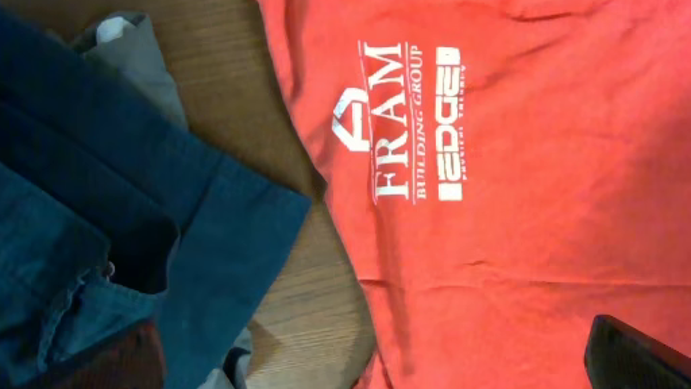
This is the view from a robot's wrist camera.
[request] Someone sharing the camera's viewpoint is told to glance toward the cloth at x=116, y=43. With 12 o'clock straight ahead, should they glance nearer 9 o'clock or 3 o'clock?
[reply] 9 o'clock.
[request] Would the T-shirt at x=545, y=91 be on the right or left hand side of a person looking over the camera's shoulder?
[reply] Right.
